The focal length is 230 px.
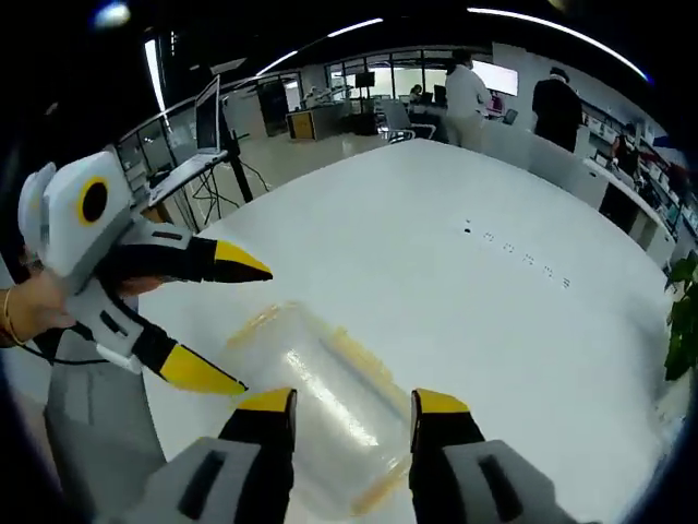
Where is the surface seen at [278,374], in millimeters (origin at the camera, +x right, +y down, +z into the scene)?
(-81, 105, 232)

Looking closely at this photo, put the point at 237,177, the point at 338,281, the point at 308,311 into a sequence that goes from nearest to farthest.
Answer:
the point at 308,311 < the point at 338,281 < the point at 237,177

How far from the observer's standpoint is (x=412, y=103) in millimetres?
2901

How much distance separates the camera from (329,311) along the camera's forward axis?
286 mm

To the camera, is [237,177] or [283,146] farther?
[283,146]

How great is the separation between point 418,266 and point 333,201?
0.875 ft

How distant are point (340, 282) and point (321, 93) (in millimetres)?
5218

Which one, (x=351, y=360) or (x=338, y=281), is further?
(x=338, y=281)

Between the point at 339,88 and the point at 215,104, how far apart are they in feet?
15.617

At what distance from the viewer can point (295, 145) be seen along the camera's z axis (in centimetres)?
368.8

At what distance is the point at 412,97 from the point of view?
2922 mm

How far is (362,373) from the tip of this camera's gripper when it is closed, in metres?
0.107

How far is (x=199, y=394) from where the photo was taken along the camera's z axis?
21.1 centimetres

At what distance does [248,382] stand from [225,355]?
0.054 m

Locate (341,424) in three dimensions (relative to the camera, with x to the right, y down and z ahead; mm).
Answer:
(-9, 138, 191)

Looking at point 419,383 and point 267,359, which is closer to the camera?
point 419,383

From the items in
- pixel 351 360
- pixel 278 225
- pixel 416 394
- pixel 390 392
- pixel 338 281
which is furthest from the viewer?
pixel 278 225

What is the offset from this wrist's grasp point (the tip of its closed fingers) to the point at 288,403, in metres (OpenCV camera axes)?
(-0.039, -0.002, -0.041)

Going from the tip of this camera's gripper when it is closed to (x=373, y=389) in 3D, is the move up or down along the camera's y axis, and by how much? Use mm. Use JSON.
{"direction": "down", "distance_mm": 54}

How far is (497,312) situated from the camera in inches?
9.95

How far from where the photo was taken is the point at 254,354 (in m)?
0.251

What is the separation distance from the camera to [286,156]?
10.443 feet

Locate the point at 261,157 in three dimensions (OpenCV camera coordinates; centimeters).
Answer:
(-160.5, -218.0, 345.1)

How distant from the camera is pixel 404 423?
7.28 inches

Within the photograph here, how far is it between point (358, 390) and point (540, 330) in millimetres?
247

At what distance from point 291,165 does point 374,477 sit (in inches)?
128.32

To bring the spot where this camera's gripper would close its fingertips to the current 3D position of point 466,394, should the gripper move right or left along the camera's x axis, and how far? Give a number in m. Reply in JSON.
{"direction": "right", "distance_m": 0.106}
